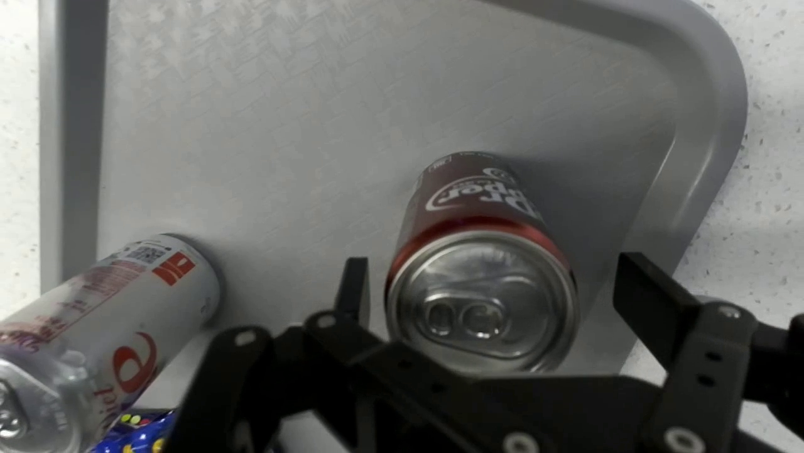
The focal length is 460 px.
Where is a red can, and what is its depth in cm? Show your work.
Pixel: (480, 262)
Endpoints: (392, 261), (568, 261)
Apparent span = 568 - 392 = 176 px
True span ≈ 4.9 cm
Depth = focal length · true span / apparent span = 460 · 4.9 / 176 = 12.8 cm
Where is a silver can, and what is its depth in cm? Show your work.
Pixel: (120, 314)
Endpoints: (39, 297), (143, 392)
Apparent span = √((143 - 39)² + (392 - 297)²) = 141 px
True span ≈ 5.4 cm
Depth = focal length · true span / apparent span = 460 · 5.4 / 141 = 17.6 cm
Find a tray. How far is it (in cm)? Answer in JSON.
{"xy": [282, 158], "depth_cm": 22.7}
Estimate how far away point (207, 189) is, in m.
0.236
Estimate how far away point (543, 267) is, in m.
0.125
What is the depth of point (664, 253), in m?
0.212
